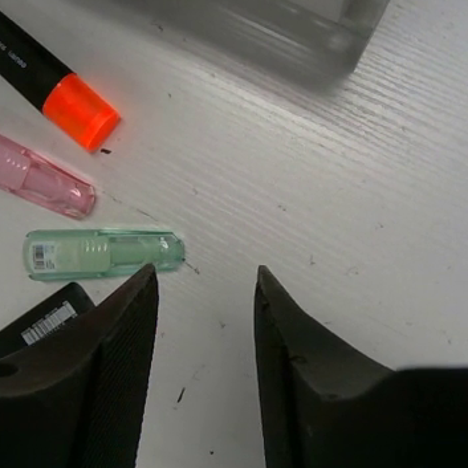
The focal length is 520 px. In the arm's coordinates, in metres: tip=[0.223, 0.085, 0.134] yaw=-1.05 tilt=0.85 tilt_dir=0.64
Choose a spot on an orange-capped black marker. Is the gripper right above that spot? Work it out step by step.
Orange-capped black marker: at (45, 81)
Going straight down, the gripper lands at: (245, 240)
Error right in the image ≈ -0.102 m
Error up in the image ≈ 0.081 m
Image right, in the arm's axes = (cos(yaw), sin(yaw)) = (cos(-1.05), sin(-1.05)) = (0.498, -0.867)
Image up, in the arm's axes = (-sin(yaw), cos(yaw)) = (0.867, 0.498)
Move = error right × image right + error up × image up = -0.102 × (0.498, -0.867) + 0.081 × (0.867, 0.498) = (0.019, 0.129) m
Target = tip + move = (0.223, 0.085) + (0.019, 0.129) = (0.242, 0.214) m
Length of the move = √(0.019² + 0.129²) = 0.130 m
Lined up (within 0.02 m)? 0.130 ≥ 0.02, so no
